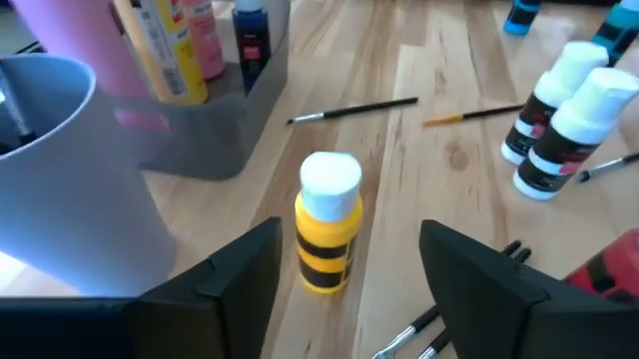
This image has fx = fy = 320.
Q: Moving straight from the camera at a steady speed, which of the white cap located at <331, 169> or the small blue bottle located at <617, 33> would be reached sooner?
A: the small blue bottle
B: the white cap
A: B: the white cap
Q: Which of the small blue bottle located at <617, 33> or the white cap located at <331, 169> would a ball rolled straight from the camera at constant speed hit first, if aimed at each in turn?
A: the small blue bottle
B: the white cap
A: B: the white cap
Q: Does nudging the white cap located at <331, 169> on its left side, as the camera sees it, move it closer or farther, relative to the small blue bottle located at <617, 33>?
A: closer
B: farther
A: A: closer
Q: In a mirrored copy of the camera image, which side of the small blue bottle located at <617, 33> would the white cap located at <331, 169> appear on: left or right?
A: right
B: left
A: A: right
